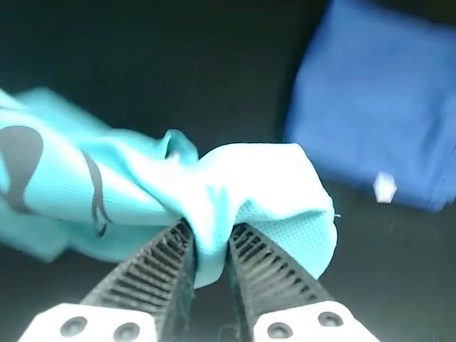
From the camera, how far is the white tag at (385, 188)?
Around 0.303 metres.
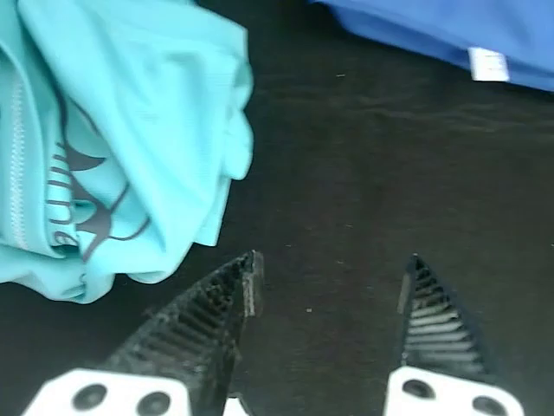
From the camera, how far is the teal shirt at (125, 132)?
Around 0.165 metres.
